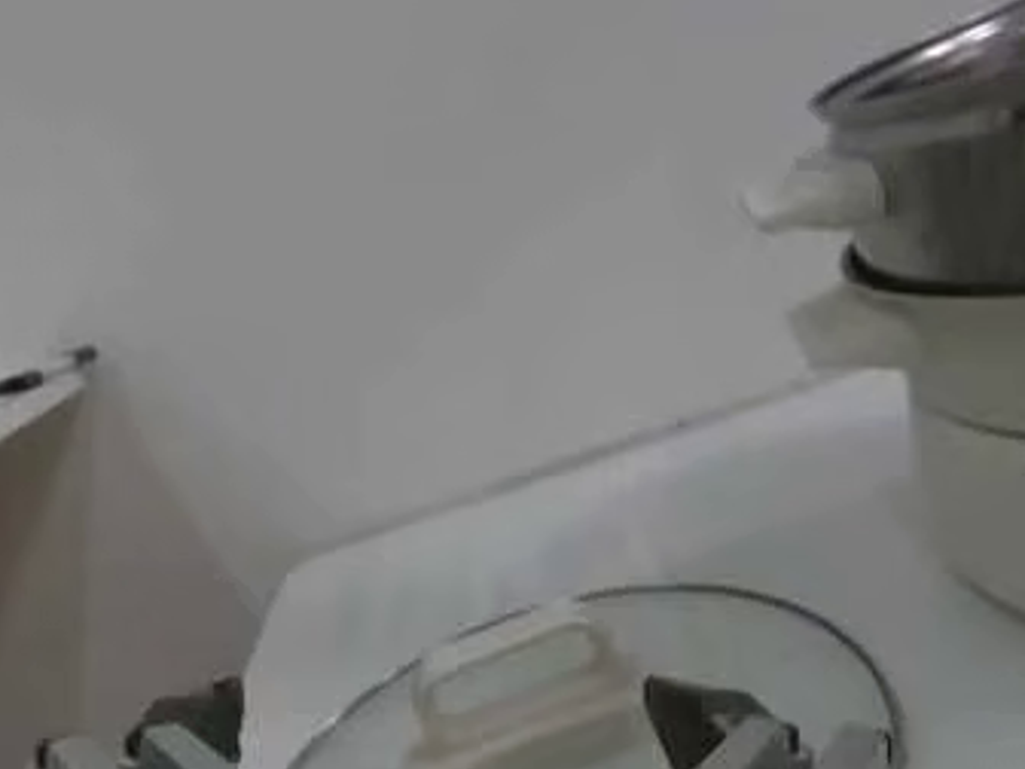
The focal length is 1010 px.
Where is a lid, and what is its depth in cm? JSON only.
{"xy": [517, 709], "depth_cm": 43.2}
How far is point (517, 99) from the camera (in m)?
0.69
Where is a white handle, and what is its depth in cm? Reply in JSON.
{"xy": [828, 196], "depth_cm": 38.4}
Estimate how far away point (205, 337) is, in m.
0.77
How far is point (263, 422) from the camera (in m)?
0.79
